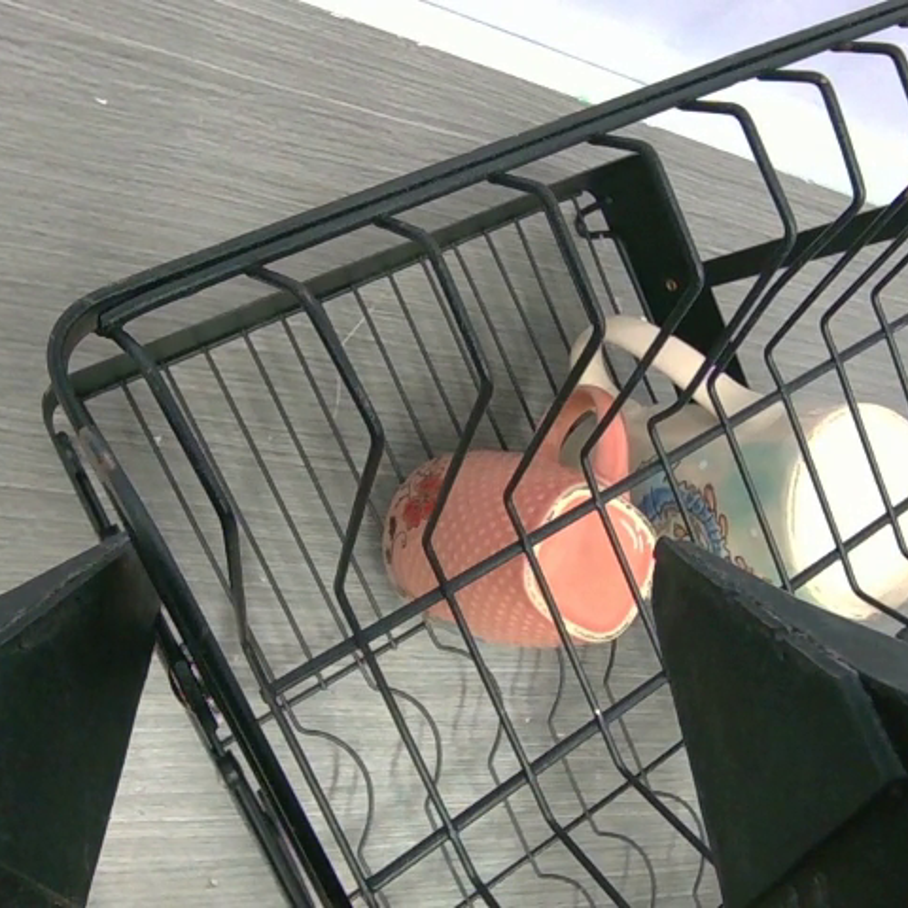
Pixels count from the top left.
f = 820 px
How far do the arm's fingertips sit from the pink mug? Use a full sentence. Measured at the fingertips, my distance to the pink mug is 5.9 inches.
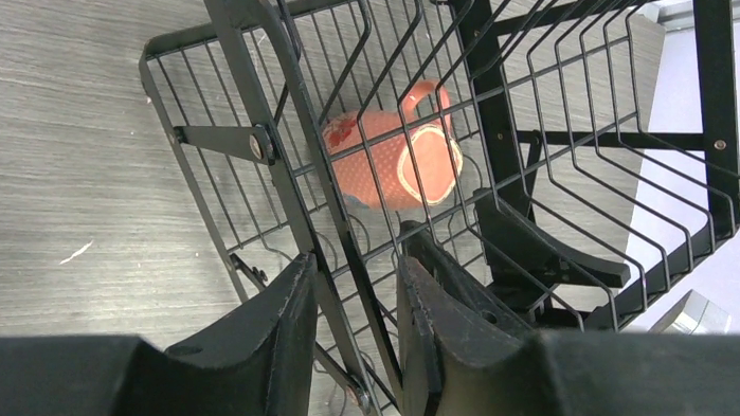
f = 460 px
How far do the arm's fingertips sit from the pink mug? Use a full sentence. Measured at the fingertips, my distance to the pink mug is 6.2 inches.
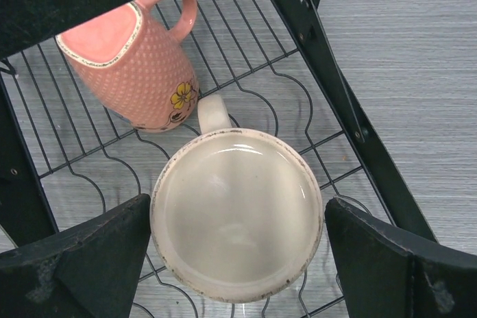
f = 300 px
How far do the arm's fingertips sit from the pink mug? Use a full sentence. Measured at the fingertips, my distance to the pink mug is 4.4 inches.
